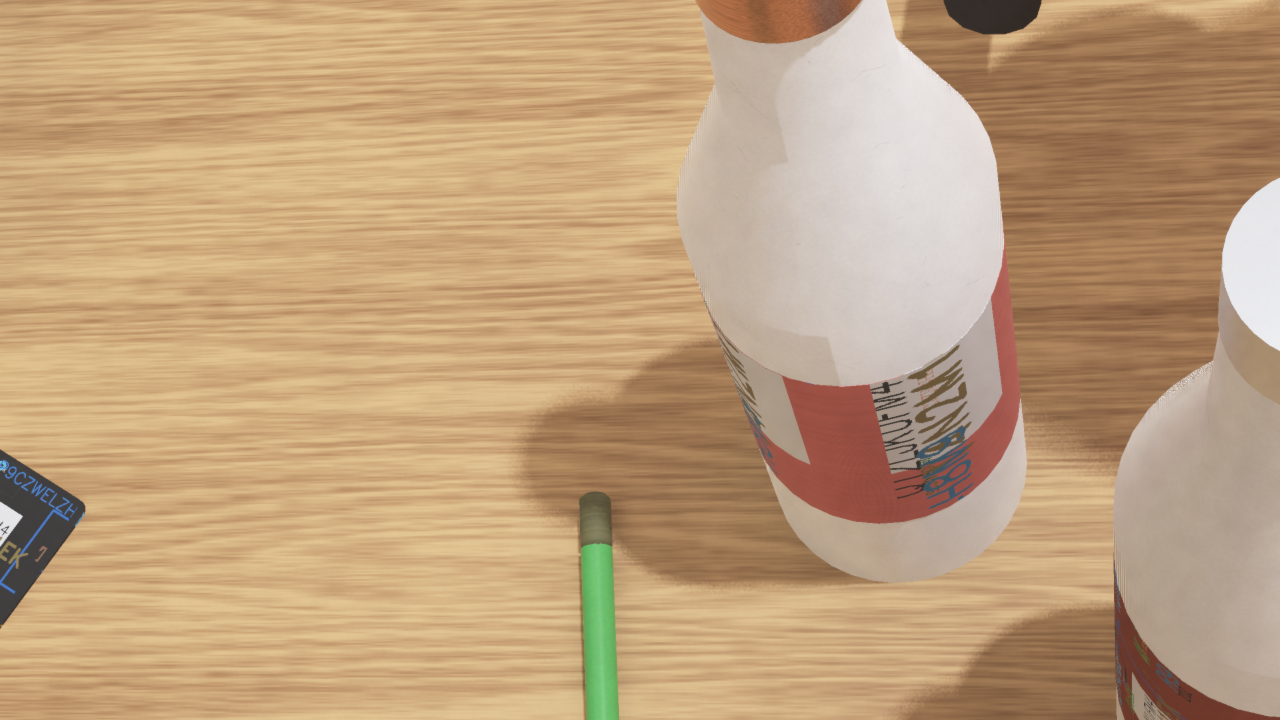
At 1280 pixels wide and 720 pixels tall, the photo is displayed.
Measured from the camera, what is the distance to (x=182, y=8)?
0.66 meters

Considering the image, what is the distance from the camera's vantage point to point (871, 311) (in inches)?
16.84

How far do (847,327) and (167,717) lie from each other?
0.23m

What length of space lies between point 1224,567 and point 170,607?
0.971ft

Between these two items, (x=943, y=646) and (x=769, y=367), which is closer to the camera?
(x=769, y=367)

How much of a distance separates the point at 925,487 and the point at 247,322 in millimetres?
200

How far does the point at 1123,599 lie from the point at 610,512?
0.17 meters

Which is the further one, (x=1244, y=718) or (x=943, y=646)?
(x=943, y=646)

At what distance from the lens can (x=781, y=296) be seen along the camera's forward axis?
16.84 inches

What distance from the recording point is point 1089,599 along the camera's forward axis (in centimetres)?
54.5

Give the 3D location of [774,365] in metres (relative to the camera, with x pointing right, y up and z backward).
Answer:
(0.026, -0.001, -0.453)

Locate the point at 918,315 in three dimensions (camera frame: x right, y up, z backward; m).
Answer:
(0.050, 0.008, -0.432)

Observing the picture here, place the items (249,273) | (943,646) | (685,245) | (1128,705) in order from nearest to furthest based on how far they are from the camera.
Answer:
1. (685,245)
2. (1128,705)
3. (943,646)
4. (249,273)

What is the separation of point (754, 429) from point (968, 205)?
0.10 m

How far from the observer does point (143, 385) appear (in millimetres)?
614

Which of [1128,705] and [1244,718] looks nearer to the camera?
[1244,718]

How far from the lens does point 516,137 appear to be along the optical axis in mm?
624

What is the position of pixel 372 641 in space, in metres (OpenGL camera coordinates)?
(-0.064, -0.068, -0.574)

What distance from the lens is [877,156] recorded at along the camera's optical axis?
405 mm

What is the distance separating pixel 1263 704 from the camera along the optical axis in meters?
0.41

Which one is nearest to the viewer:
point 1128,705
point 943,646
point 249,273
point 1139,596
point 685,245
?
point 1139,596

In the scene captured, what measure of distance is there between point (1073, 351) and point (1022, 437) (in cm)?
3.9

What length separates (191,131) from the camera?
2.113 feet
